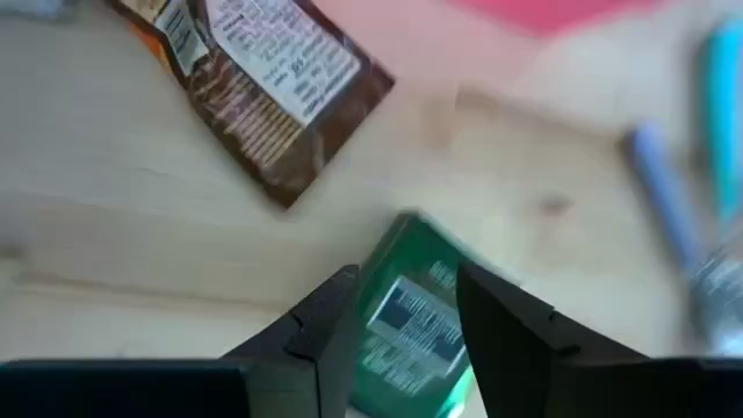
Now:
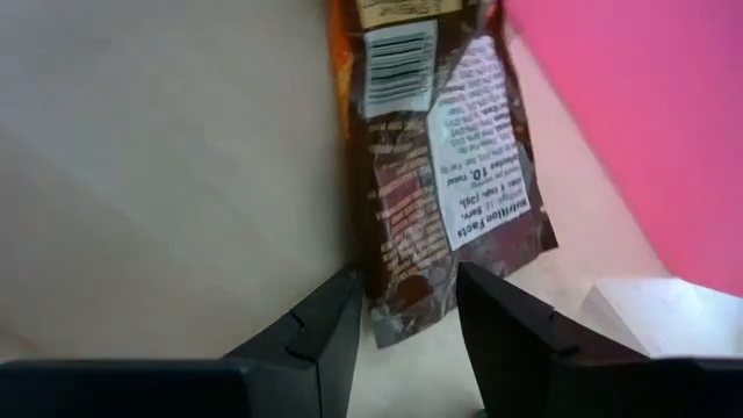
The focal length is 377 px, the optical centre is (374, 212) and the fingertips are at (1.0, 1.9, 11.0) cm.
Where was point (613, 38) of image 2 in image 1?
out of view
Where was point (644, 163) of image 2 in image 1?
out of view
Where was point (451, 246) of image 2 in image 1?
[303, 125]
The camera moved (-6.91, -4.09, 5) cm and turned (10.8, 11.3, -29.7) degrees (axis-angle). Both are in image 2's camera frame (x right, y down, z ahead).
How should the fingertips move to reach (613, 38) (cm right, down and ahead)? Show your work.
Same point in image 1: out of view, so can't triangulate
Depth ≈ 11.7 cm
Right of the camera = (x - centre x) * depth / focal length = (613 - 374) * 11.7 / 377 = 7.4 cm
Down from the camera = (y - centre y) * depth / focal length = (38 - 212) * 11.7 / 377 = -5.4 cm
From the fingertips = (right, down, depth) - fingertips = (7.4, -5.4, 11.7) - (1.0, 1.9, 11.0) = (6.4, -7.3, 0.7) cm
Is that point where the fingertips would close? no
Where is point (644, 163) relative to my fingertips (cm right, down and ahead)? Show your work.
Same point in image 1: out of view, so can't triangulate
Depth ≈ 14.1 cm
Right of the camera = (x - centre x) * depth / focal length = (644 - 374) * 14.1 / 377 = 10.1 cm
Down from the camera = (y - centre y) * depth / focal length = (163 - 212) * 14.1 / 377 = -1.8 cm
From the fingertips = (right, down, depth) - fingertips = (10.1, -1.8, 14.1) - (1.0, 1.9, 11.0) = (9.1, -3.7, 3.1) cm
Is that point where the fingertips would close? no
